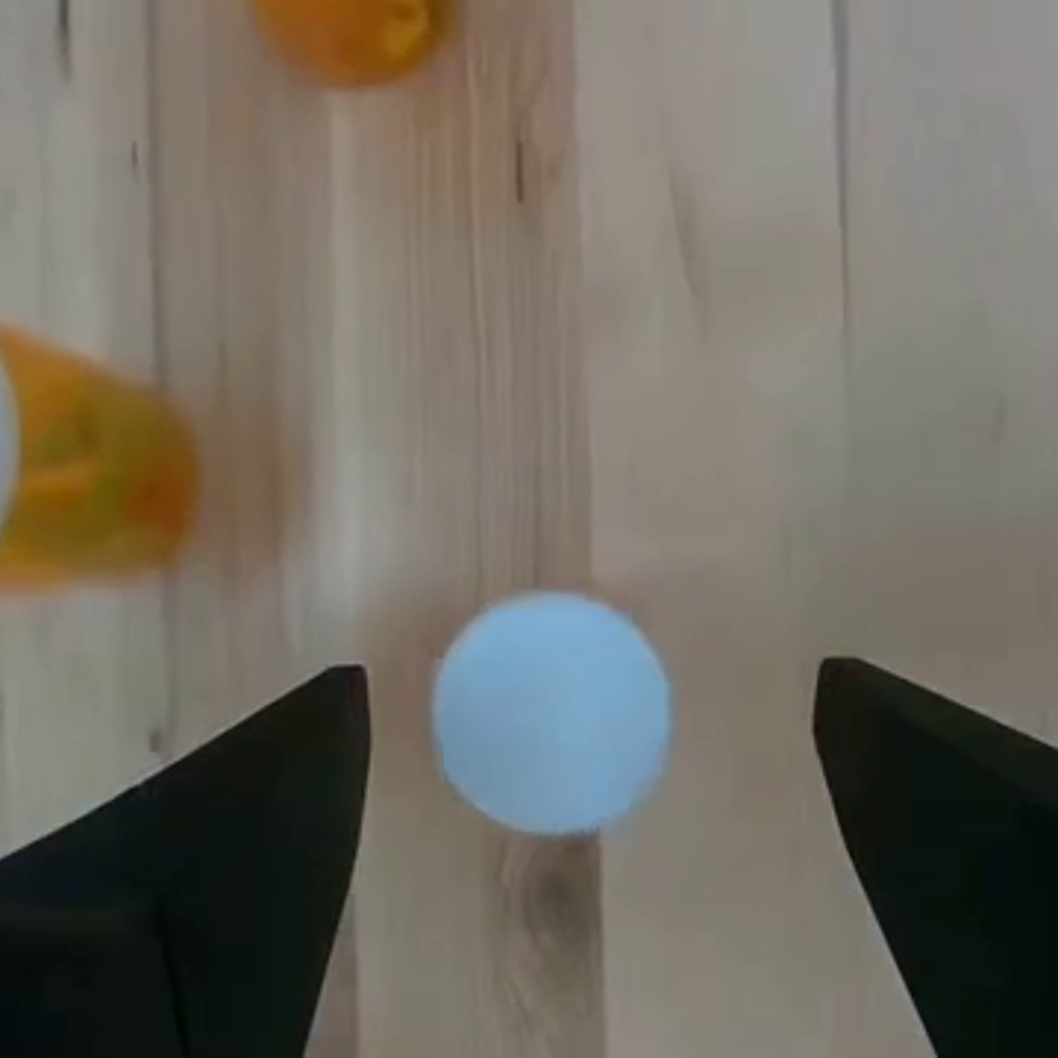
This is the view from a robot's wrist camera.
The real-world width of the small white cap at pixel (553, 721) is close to 2.5 centimeters.
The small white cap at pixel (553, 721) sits 10.3 centimeters from the camera.
